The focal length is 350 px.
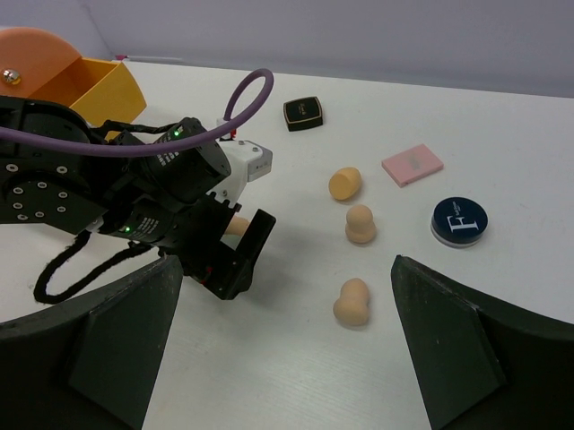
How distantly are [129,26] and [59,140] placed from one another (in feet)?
2.63

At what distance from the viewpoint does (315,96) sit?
0.67 meters

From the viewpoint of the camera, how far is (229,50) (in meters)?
0.80

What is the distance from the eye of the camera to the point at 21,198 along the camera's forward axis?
0.23 meters

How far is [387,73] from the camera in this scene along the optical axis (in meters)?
0.69

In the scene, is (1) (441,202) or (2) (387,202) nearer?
(1) (441,202)

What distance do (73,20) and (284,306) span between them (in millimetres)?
871

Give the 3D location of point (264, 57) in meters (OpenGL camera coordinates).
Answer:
(-0.044, 0.344, -0.775)

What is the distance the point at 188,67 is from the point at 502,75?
64.1 cm

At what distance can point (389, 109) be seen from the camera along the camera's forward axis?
61.1 cm

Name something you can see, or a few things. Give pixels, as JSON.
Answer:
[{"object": "purple cable", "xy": [241, 107]}]

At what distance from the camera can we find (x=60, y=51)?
0.52 metres

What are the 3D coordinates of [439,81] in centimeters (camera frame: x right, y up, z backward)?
(29.3, 24.7, -65.8)

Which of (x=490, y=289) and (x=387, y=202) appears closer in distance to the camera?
(x=490, y=289)

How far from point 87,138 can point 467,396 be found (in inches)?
10.75

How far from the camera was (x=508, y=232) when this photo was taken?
0.44 m

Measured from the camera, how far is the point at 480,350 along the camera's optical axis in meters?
0.08

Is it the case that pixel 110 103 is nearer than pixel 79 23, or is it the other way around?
pixel 110 103
